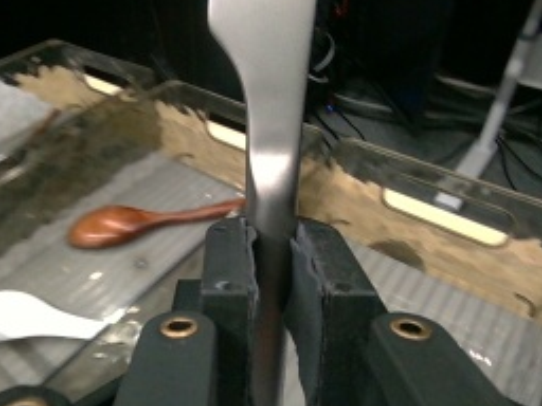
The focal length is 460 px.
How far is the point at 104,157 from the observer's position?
38.7cm

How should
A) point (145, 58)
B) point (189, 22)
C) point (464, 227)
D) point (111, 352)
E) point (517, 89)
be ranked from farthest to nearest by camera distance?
point (517, 89), point (145, 58), point (189, 22), point (464, 227), point (111, 352)

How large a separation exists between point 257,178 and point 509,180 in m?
1.562

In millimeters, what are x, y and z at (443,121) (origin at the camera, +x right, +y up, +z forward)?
(606, 288, 1719)

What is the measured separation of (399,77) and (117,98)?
129.4 cm

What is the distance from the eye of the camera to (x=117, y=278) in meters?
0.321

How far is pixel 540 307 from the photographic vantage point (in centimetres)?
29.8

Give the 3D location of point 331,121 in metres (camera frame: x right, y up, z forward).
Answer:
(0.216, 0.299, 1.742)

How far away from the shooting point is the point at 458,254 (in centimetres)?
32.8

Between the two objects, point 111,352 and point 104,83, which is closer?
point 111,352

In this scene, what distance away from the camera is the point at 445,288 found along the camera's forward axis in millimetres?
324

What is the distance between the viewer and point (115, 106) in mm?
377

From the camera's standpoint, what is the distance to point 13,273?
0.324 metres

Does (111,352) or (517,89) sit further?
(517,89)

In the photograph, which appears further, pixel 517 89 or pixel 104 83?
pixel 517 89

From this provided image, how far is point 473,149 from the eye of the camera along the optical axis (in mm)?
1564

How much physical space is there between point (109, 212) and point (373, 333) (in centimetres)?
31.6

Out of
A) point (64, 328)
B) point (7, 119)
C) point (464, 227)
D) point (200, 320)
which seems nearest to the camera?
point (200, 320)

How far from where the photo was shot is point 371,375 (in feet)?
0.236

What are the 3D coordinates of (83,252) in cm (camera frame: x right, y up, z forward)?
(-14.5, -3.8, 34.0)

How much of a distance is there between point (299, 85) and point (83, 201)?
32.9 cm

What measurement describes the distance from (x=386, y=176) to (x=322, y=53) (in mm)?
1432

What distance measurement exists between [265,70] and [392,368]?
60 mm
